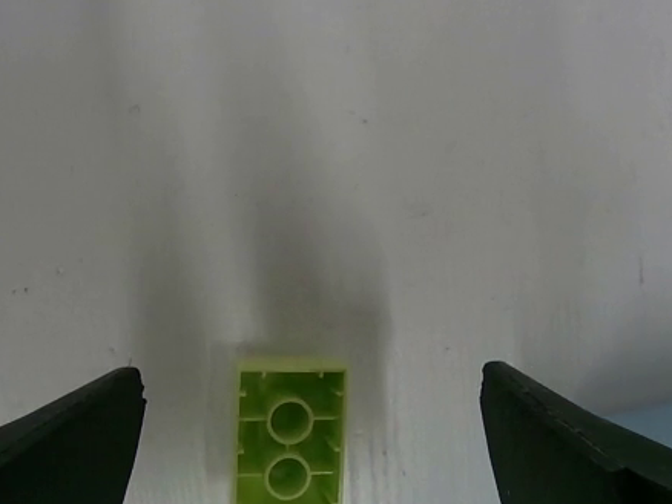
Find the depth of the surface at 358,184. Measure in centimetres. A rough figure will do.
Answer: 19 centimetres, roughly.
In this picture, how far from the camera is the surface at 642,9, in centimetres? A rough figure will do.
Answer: The surface at 642,9 sits about 22 centimetres away.
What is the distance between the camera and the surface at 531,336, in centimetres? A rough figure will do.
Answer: Roughly 21 centimetres.
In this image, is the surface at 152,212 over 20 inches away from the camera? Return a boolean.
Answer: false
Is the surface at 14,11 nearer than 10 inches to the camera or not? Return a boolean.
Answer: true
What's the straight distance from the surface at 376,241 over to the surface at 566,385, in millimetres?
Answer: roughly 86 millimetres
